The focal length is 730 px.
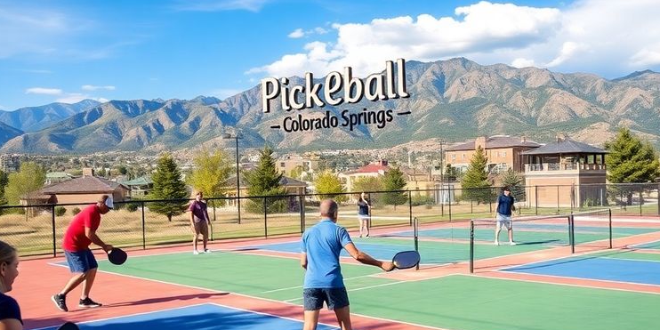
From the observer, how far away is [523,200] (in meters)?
72.1

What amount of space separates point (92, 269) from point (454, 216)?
34507 mm

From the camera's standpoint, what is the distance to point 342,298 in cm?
746

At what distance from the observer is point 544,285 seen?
15.2m

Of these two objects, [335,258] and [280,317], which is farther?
[280,317]

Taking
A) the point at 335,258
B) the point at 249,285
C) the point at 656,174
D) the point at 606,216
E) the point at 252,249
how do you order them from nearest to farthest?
the point at 335,258, the point at 249,285, the point at 252,249, the point at 606,216, the point at 656,174

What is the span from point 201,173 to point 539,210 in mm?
34663

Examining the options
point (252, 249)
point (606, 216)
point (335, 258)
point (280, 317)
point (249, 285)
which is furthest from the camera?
point (606, 216)

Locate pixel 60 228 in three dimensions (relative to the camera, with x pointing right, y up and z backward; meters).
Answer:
(-18.78, -4.40, -50.51)

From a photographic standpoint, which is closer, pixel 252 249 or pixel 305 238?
pixel 305 238

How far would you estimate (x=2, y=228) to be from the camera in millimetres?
51103

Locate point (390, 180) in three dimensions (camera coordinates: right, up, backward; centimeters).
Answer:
(655, -166, -7906)

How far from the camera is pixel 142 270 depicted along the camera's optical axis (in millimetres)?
19532

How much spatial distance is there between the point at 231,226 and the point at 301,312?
33.5 meters

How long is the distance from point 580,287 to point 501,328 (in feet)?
15.1

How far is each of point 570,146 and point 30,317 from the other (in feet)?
226

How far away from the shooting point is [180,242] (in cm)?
2935

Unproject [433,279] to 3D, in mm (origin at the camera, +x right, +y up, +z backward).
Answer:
(2348, -2601, -16358)

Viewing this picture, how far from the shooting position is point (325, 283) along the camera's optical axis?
24.5ft

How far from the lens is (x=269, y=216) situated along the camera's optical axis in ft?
149

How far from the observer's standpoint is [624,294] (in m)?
13.7

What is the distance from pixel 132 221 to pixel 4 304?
5733 cm

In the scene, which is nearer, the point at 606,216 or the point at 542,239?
the point at 542,239
